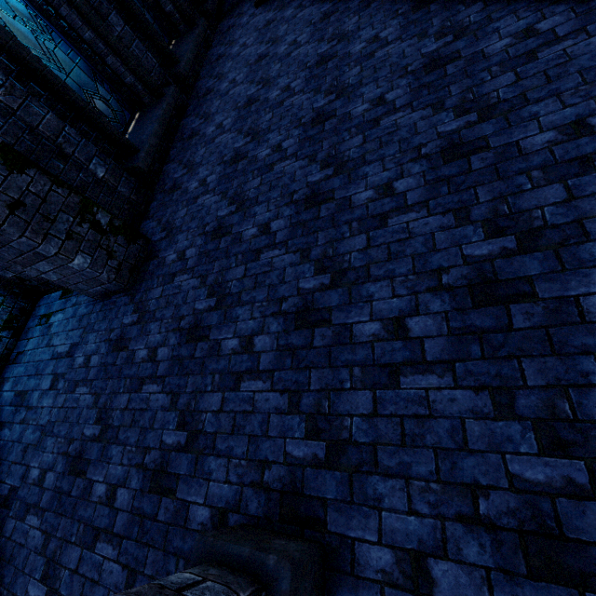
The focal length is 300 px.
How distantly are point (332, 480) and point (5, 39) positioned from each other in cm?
658

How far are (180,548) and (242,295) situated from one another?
7.68ft

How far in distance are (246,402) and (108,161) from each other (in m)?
4.93

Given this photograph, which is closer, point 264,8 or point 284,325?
point 284,325

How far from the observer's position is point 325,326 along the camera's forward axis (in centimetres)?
271

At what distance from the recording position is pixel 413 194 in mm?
2857

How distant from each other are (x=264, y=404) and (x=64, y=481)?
2896mm

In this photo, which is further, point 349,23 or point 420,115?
point 349,23

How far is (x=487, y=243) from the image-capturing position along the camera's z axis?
2.32 m

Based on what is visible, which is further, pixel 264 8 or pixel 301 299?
pixel 264 8

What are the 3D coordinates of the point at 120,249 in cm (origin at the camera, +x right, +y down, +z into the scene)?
(-275, -76, 461)

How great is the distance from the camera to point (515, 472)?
170 cm

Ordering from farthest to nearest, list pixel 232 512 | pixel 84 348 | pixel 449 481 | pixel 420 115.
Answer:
pixel 84 348 → pixel 420 115 → pixel 232 512 → pixel 449 481

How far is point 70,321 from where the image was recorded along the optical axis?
209 inches

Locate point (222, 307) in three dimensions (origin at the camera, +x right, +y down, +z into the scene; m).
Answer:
(-0.89, 0.11, 3.50)

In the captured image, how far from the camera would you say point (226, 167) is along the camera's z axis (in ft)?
16.1

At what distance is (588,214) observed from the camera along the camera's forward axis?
2.07 meters

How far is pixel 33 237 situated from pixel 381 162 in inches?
167

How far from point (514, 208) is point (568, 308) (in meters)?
0.89

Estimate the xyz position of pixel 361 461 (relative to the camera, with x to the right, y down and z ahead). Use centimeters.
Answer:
(45, 115, 210)

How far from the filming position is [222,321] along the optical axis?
11.2 feet

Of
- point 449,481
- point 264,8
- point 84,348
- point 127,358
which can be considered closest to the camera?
point 449,481

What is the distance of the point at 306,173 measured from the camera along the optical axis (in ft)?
12.5
